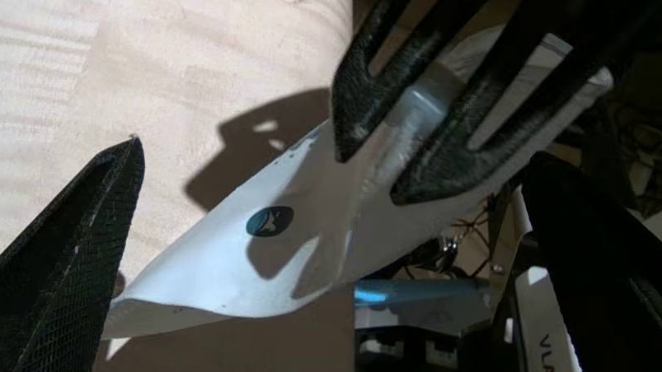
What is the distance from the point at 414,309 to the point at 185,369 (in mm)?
671

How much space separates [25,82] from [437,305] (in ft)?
2.348

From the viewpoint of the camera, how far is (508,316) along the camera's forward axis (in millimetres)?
488

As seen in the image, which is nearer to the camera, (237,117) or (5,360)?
(5,360)

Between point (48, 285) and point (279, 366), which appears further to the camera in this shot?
point (279, 366)

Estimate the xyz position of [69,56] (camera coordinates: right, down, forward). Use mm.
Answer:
(-108, -54, 215)

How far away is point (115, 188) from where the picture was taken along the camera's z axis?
0.104 metres

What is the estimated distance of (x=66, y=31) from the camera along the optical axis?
8.69 inches

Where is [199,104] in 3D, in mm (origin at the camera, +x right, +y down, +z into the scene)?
(-57, -35, 228)

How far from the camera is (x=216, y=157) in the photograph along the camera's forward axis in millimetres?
217

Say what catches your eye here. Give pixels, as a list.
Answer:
- bag [210,262]

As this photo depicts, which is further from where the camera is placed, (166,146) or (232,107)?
(232,107)

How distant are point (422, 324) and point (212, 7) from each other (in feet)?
2.125

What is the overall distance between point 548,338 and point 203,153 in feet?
1.122

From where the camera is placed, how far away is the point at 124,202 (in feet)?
0.360

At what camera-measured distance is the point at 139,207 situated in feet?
0.633

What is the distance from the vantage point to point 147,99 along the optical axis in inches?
8.62

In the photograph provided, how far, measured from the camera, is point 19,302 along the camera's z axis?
0.248 feet
